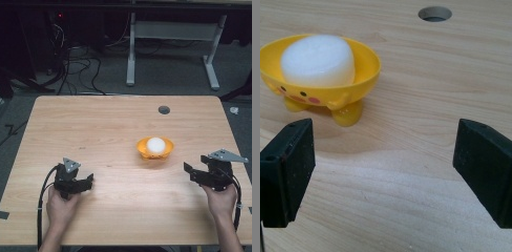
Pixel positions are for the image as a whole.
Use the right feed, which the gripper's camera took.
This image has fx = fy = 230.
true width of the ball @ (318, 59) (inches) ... 2.5
